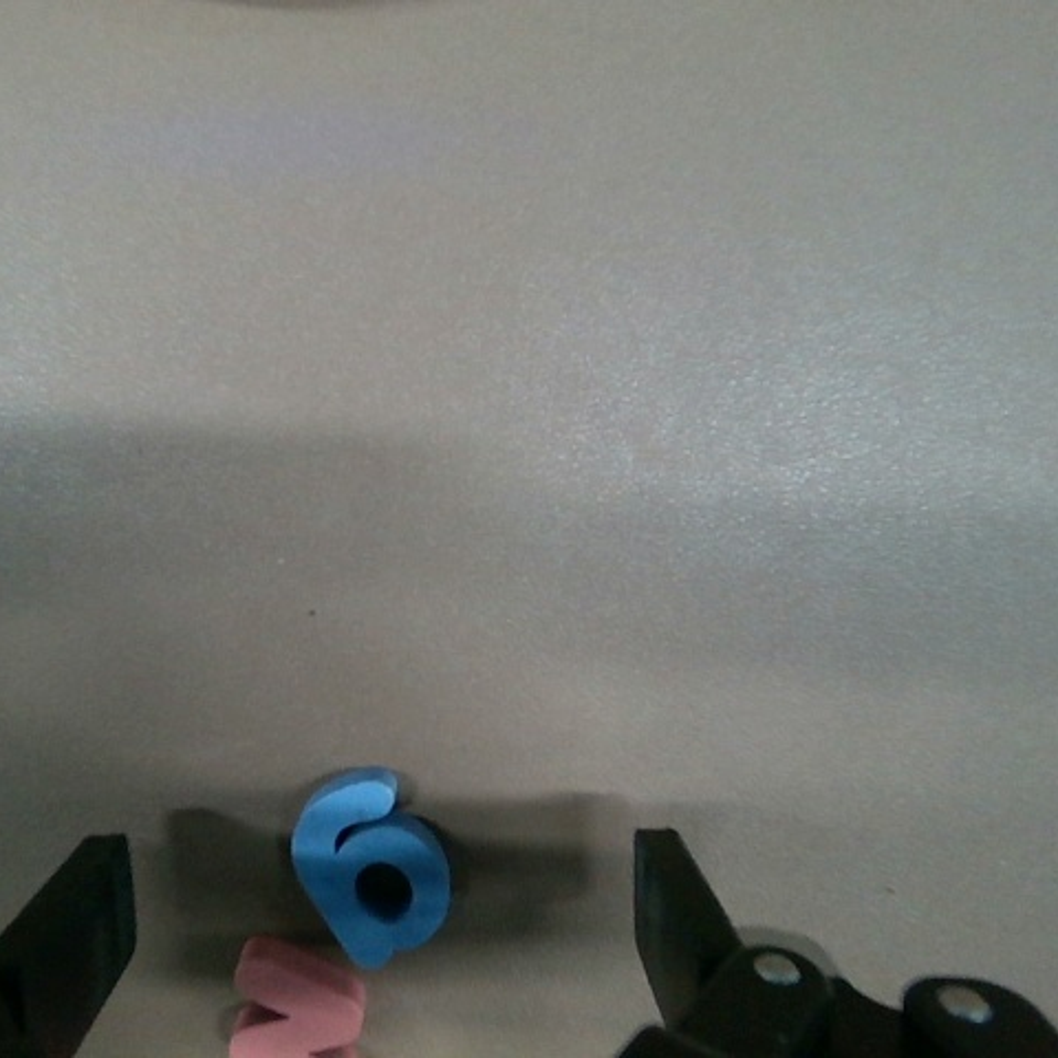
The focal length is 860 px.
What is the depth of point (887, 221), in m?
0.153
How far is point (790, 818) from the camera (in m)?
0.161
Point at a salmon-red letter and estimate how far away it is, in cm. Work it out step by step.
Position in the image: (294, 1003)
Opposite edges: (241, 997), (364, 997)
Apparent span = 364 - 241 = 123 px
Physical span: about 2.2 cm
Depth = focal length * physical span / apparent span = 860 * 2.2 / 123 = 15.4 cm
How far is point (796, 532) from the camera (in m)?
0.157
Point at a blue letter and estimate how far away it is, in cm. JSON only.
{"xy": [371, 867], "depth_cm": 15.7}
